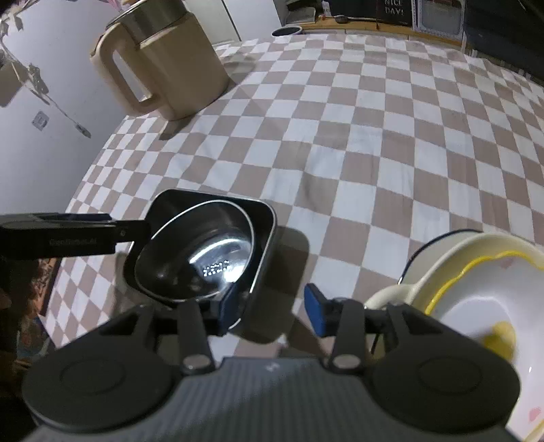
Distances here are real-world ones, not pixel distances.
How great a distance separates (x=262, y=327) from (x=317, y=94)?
0.30 metres

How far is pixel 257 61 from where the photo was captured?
1.289ft

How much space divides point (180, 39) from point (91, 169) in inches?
12.27

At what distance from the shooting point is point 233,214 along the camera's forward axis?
19.8cm

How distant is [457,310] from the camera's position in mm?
146

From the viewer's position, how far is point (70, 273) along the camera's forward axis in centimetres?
30.1

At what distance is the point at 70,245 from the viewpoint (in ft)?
0.45

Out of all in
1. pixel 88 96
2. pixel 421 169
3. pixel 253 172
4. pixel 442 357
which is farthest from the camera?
pixel 88 96

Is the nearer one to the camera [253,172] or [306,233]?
[306,233]

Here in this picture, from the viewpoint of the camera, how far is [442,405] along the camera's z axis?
0.04m

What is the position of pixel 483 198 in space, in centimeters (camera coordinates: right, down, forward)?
(21.3, -3.4, 18.8)

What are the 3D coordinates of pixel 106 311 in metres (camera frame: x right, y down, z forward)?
(-0.208, 0.100, 0.252)

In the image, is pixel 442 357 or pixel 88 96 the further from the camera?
pixel 88 96

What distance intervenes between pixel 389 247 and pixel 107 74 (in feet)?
1.27

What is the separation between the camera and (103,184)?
1.193 ft

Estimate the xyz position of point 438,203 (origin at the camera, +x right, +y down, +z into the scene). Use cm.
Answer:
(15.8, -2.7, 20.2)

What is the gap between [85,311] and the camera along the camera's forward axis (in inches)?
10.32

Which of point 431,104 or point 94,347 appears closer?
point 94,347

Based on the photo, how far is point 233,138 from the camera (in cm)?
31.0

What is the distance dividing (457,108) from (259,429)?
37.5cm

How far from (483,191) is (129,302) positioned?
40.5 centimetres

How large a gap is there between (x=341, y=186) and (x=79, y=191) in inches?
18.83

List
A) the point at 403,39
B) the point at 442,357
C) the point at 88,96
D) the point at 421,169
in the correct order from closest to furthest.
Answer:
the point at 442,357 < the point at 421,169 < the point at 403,39 < the point at 88,96
